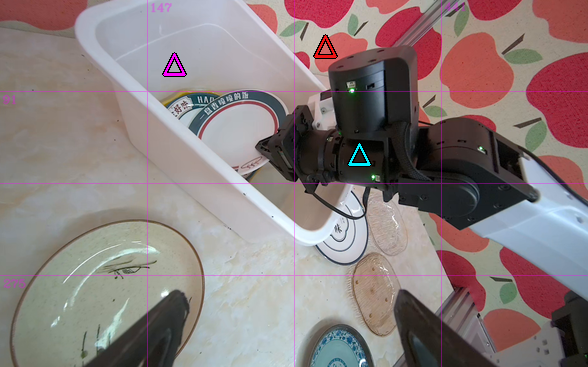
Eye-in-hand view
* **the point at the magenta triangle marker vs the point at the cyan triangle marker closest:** point at the cyan triangle marker
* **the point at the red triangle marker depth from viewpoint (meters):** 0.61
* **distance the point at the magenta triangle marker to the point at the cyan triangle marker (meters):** 0.32
